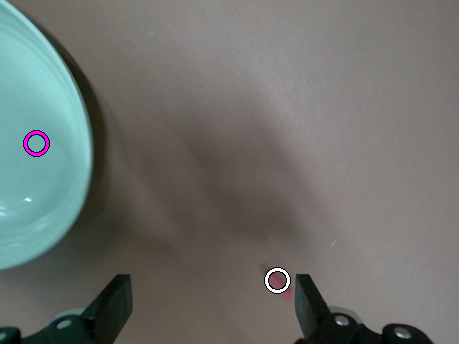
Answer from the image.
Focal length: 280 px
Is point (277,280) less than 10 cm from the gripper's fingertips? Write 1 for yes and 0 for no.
1

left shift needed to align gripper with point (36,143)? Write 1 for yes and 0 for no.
1

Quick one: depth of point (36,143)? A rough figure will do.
Approximately 20 cm.

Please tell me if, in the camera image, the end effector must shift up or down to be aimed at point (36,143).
In the picture, up.

